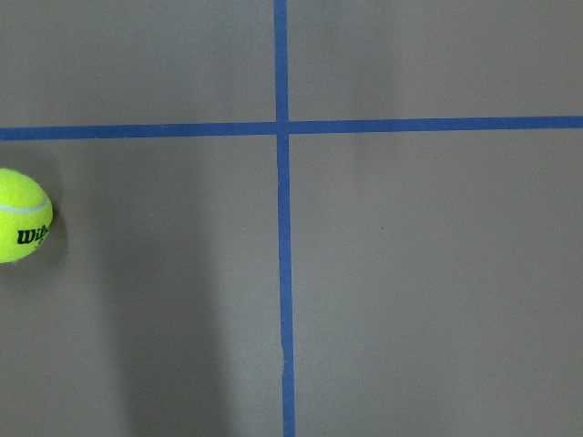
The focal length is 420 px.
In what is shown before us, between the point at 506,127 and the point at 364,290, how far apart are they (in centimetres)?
17.8

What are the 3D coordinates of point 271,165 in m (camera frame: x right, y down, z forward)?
(-0.016, -0.042, 0.341)

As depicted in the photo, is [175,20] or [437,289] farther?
[437,289]

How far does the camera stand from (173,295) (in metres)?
0.35

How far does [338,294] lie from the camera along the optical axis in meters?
0.35

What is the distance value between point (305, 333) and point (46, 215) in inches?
8.64

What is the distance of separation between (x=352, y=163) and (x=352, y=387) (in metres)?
0.19

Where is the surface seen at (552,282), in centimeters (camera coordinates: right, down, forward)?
(22.3, 5.6, 35.8)

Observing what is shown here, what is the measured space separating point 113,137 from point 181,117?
0.06 metres

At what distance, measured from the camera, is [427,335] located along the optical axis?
0.36 m

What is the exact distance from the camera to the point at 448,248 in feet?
1.16

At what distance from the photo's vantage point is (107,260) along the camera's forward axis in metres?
0.34

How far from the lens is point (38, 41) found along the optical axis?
1.071 ft

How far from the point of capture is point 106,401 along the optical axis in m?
0.35

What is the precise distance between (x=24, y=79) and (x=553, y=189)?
0.44m

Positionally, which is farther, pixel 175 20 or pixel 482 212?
pixel 482 212

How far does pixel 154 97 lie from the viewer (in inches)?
13.13

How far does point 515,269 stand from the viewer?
356 millimetres

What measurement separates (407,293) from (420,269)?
0.074ft

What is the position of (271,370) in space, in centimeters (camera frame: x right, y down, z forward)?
(-1.7, 12.9, 35.5)
